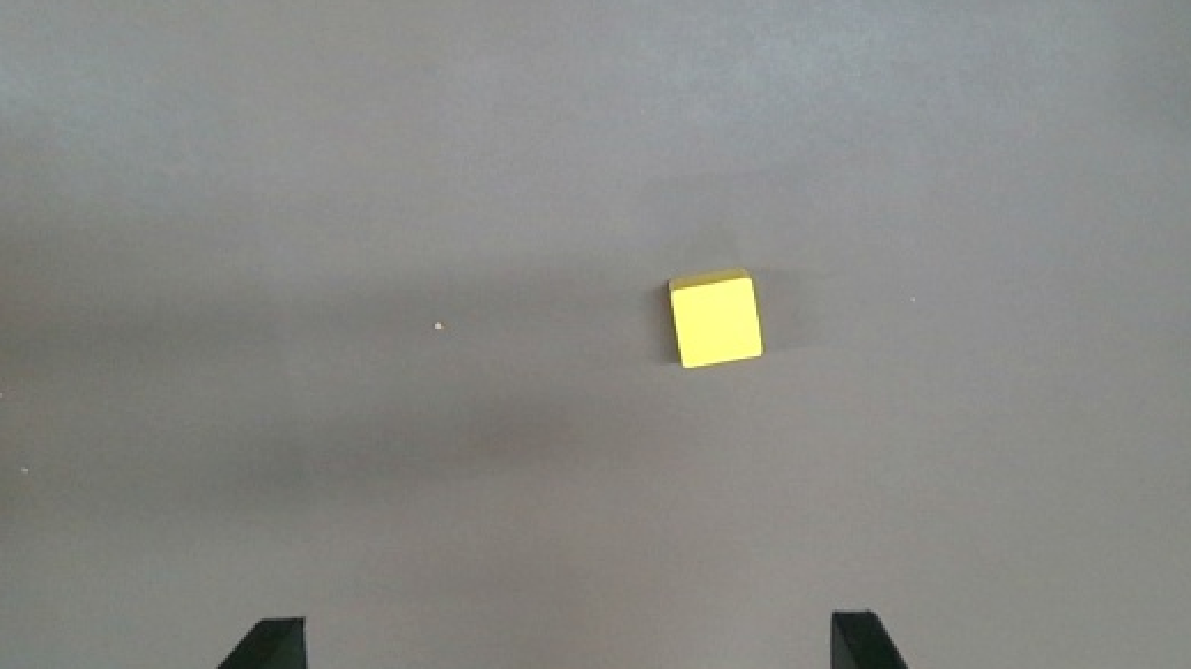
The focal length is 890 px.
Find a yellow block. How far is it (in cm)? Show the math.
Position in the image: (716, 320)
Opposite edges: (708, 273), (723, 364)
Size in the image = sqrt((723 - 708)**2 + (364 - 273)**2) = 92 px
Real size ~ 5.7 cm
Depth = focal length * real size / size in the image = 890 * 5.7 / 92 = 55.1 cm
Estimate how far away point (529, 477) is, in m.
0.612
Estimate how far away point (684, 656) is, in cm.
63.3
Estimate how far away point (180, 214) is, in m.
0.587
